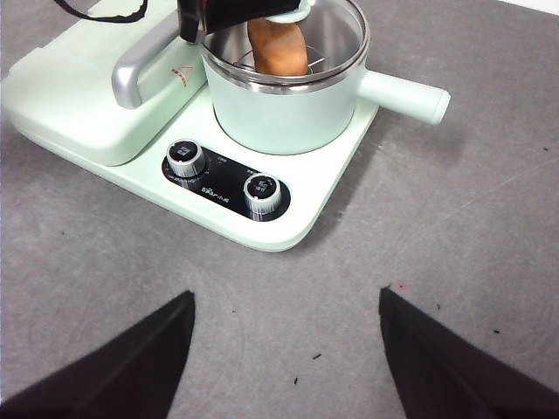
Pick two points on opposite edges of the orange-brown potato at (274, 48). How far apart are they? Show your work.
True span ≈ 5.0 cm
Edge pixels: (251, 48), (306, 48)
Span in pixels = 306 − 251 = 55 px
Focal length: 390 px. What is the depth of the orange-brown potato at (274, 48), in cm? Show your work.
Depth = focal length × true span / span in pixels = 390 × 5.0 / 55 = 35.5 cm
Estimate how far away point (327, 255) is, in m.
0.398
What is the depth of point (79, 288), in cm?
37.9
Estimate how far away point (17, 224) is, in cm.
41.5
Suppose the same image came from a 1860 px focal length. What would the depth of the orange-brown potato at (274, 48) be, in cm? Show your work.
Depth = focal length × true span / span in pixels = 1860 × 5.0 / 55 = 169.1 cm
